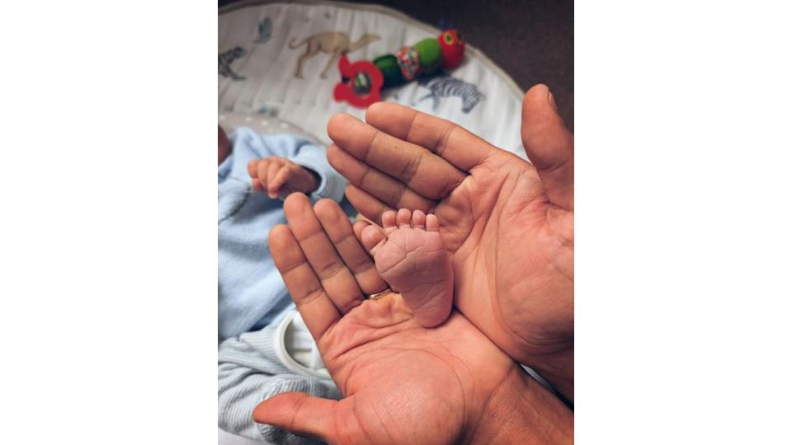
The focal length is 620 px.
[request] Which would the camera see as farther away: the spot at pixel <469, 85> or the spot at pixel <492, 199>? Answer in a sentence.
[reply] The spot at pixel <469, 85> is further.
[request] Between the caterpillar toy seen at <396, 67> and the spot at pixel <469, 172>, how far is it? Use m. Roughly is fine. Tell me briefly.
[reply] roughly 0.32 m
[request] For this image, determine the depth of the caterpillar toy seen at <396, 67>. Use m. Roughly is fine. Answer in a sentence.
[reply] The camera is 0.75 m from the caterpillar toy seen at <396, 67>.
